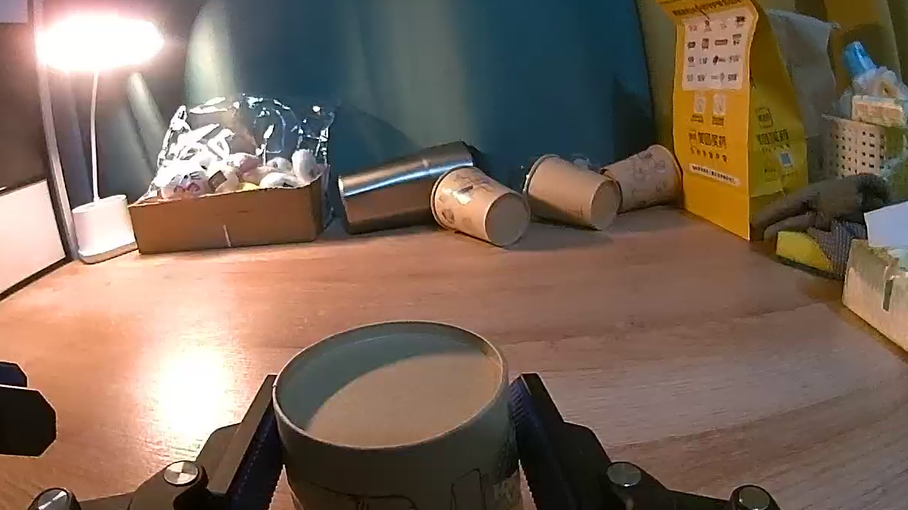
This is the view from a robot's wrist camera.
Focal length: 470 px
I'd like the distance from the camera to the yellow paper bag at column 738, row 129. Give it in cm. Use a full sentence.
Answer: The yellow paper bag at column 738, row 129 has a depth from the camera of 33.0 centimetres.
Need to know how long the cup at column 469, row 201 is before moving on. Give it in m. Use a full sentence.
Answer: The span of the cup at column 469, row 201 along its longest direction is 0.102 metres.
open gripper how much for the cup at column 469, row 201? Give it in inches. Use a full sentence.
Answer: Edge to edge, the cup at column 469, row 201 spans 2.3 inches.
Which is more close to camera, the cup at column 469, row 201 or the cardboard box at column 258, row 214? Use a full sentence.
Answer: Of the cup at column 469, row 201 and the cardboard box at column 258, row 214, the one in front from the camera's view is the cup.
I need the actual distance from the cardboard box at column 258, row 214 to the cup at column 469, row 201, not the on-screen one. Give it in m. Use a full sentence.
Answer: Between the cardboard box at column 258, row 214 and the cup at column 469, row 201, the distance is 0.242 metres.
